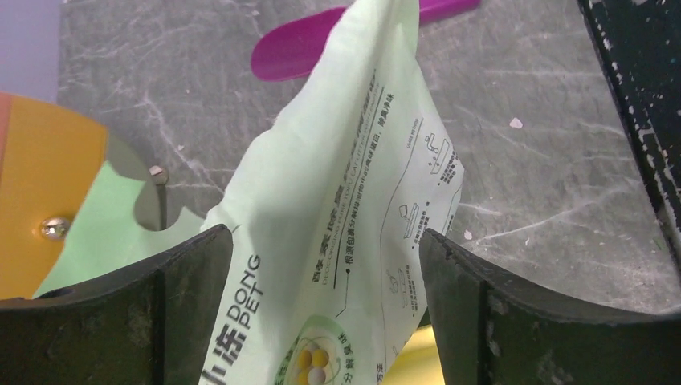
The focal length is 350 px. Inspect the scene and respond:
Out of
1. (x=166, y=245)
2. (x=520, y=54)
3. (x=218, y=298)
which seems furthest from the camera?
(x=520, y=54)

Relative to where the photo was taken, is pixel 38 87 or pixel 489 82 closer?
pixel 489 82

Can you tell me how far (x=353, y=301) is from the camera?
189 millimetres

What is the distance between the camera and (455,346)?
105 mm

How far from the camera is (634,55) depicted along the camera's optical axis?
0.277 m

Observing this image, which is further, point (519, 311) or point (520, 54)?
point (520, 54)

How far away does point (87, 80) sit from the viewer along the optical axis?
542 mm

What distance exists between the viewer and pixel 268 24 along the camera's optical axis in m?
0.423

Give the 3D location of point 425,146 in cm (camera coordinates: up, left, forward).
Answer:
(3.0, -5.3, 21.6)

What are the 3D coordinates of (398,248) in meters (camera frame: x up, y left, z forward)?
(-0.034, -0.037, 0.220)

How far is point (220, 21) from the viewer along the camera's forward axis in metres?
0.455

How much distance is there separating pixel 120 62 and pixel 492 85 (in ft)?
1.714

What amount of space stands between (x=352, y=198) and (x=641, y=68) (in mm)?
270

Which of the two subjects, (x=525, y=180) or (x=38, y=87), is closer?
(x=525, y=180)

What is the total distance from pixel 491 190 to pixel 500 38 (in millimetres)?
143

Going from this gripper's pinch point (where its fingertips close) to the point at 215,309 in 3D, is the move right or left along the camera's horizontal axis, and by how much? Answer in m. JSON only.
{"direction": "left", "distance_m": 0.041}

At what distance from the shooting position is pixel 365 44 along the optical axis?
0.539 feet

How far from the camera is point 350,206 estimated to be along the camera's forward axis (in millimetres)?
185

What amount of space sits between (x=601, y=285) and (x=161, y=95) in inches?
21.03

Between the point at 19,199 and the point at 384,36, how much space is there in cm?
31.6

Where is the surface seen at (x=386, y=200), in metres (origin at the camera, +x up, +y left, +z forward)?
(-0.004, -0.028, 0.208)

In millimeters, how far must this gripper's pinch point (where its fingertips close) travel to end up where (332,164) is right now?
34

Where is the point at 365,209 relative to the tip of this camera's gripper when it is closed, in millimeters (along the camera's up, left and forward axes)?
(9, -21, 48)

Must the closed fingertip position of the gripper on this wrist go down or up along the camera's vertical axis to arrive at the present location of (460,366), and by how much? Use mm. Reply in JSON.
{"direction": "down", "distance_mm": 33}

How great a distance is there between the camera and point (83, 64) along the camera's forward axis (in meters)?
0.553

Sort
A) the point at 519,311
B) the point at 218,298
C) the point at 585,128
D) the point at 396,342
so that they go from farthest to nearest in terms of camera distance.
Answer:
the point at 585,128
the point at 396,342
the point at 218,298
the point at 519,311

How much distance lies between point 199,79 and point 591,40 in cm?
42.9
